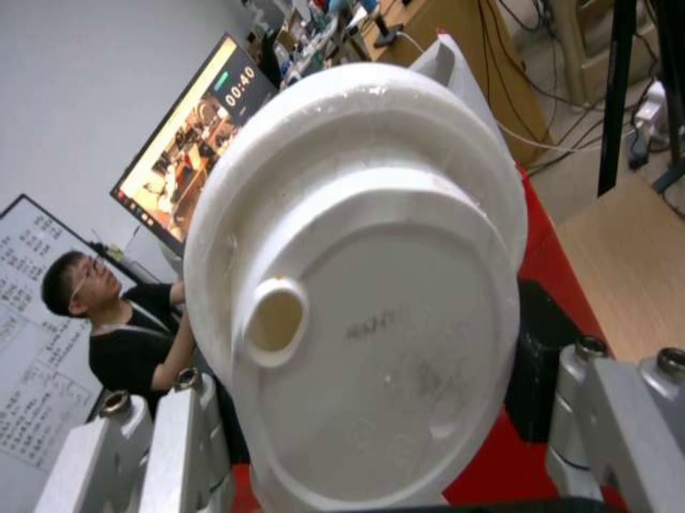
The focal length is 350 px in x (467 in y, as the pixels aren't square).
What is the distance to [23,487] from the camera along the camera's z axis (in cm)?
169.2

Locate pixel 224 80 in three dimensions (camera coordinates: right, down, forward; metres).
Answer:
(-0.355, -0.404, 1.051)

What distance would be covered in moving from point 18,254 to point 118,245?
0.45m

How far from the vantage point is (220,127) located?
1.05 meters

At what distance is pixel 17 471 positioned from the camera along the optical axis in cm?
168.4

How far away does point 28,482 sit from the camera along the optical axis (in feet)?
5.61

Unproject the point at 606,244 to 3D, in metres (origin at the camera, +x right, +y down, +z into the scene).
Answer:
(0.285, -0.011, 0.370)

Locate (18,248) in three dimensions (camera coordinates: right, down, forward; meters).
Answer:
(-1.606, -0.033, 1.713)

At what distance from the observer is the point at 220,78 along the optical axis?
1.04 metres

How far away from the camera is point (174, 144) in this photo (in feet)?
3.30

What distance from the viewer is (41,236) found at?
178.3 cm

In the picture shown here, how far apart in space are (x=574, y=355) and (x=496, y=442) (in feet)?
0.45

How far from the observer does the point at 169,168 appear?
100.3 cm

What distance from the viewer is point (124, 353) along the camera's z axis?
53.87 inches
